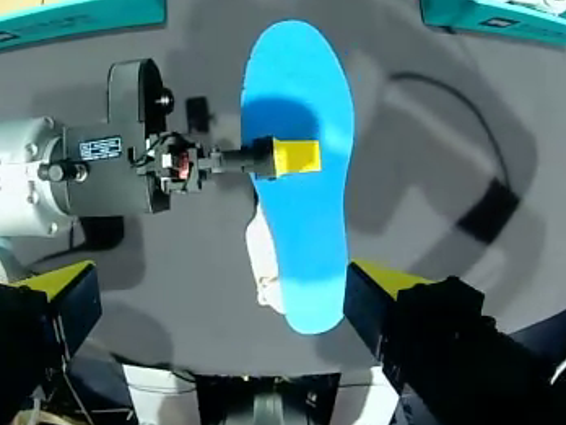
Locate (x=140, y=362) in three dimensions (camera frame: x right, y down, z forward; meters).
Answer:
(-0.259, 0.306, 0.593)

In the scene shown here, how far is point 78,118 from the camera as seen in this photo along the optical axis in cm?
45.4

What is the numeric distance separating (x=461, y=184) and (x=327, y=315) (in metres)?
0.373

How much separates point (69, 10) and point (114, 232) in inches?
13.68

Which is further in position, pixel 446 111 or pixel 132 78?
pixel 446 111

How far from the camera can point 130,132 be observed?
19.9cm

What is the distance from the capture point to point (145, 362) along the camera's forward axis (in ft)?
1.947

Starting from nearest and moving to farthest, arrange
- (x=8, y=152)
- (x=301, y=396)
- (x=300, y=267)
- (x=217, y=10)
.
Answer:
1. (x=8, y=152)
2. (x=300, y=267)
3. (x=217, y=10)
4. (x=301, y=396)

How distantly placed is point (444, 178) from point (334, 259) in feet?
1.134

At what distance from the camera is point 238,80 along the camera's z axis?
457 mm

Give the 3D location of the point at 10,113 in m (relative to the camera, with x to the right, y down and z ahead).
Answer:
(-0.465, -0.153, 0.439)

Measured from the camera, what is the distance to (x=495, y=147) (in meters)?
0.513

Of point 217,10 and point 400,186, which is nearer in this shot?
point 217,10

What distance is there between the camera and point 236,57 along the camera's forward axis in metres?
0.447

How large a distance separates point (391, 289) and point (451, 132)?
489mm

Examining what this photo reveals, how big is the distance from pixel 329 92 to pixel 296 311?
6.99 inches

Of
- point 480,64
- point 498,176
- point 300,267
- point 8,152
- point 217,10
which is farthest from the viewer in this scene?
point 498,176

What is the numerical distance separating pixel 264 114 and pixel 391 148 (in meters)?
0.313

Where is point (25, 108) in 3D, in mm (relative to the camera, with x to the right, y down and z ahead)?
(-429, -160, 440)

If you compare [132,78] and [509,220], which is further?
[509,220]

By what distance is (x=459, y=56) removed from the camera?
0.465 m

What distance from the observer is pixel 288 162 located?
0.751 feet

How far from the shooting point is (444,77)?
47.4 centimetres
